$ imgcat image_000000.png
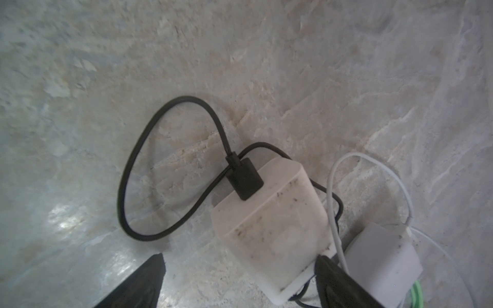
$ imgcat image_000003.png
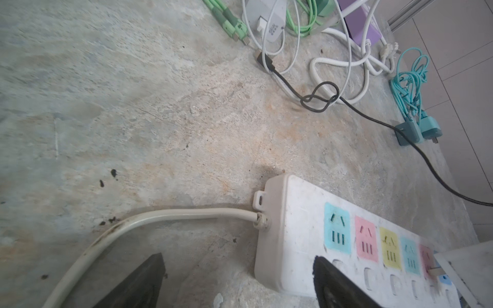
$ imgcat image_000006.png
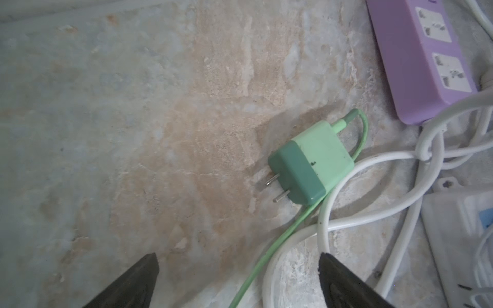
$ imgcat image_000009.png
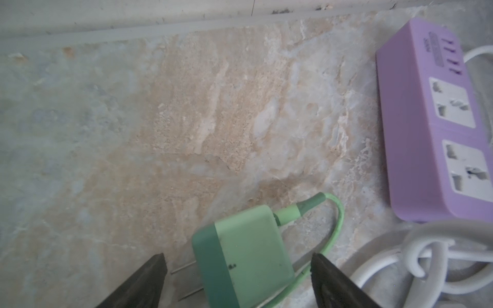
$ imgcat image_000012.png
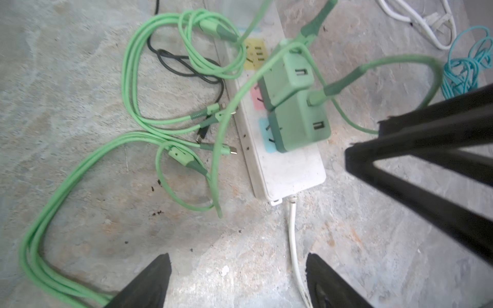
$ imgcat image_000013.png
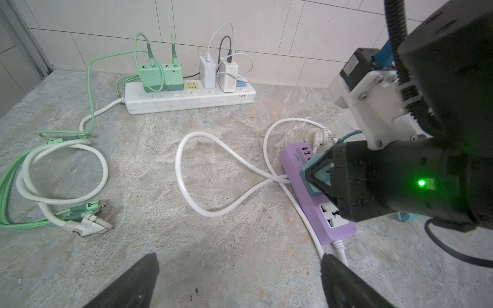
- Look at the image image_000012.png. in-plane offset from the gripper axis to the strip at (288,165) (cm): right: 5.5 / up: 0.4
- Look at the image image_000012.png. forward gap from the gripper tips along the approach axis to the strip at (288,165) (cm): 9.9
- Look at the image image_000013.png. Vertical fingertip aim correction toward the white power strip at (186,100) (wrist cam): up
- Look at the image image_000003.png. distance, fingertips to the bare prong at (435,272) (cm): 27.5
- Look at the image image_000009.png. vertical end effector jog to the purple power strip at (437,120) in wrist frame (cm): up: 5.9
